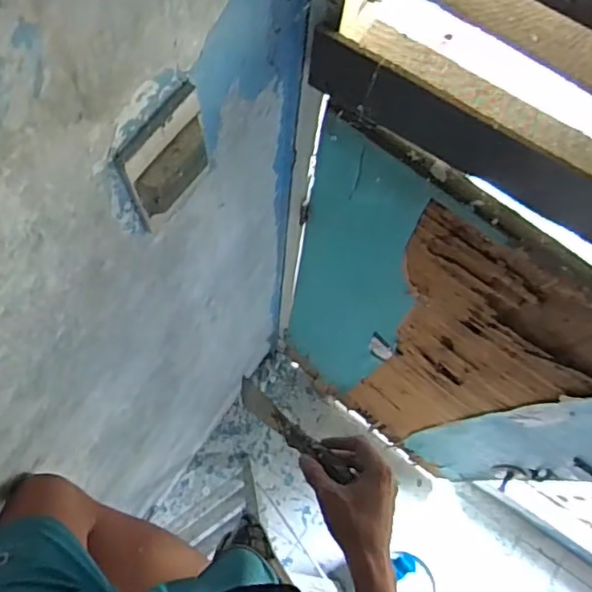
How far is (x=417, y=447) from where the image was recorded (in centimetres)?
255.2

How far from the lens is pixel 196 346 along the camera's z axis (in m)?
1.540

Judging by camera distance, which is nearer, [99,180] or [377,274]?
[99,180]

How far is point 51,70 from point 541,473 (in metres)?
1.662

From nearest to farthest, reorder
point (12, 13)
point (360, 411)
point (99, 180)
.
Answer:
point (12, 13) < point (99, 180) < point (360, 411)

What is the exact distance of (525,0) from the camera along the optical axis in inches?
24.98

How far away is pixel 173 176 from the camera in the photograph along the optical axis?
735mm

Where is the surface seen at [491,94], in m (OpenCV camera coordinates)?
(0.248, -0.256, 0.776)

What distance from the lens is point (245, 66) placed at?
2.654 ft

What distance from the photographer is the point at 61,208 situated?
2.045 ft

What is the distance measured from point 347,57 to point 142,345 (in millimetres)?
643

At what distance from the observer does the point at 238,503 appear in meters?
2.066

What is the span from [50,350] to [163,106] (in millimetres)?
359

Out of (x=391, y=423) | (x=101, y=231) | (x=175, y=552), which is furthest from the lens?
(x=391, y=423)

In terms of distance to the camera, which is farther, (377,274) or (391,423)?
(391,423)

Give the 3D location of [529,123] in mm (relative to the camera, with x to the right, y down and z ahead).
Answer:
(296, -219, 778)

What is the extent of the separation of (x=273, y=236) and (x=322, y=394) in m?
1.516

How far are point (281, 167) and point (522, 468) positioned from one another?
45.77 inches

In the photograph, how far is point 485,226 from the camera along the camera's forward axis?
96.8cm

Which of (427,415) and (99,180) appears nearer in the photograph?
(99,180)

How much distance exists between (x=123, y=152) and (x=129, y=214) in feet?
0.384

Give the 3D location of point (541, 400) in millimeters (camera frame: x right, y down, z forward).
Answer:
(515, 221, 1289)

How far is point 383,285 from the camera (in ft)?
7.121
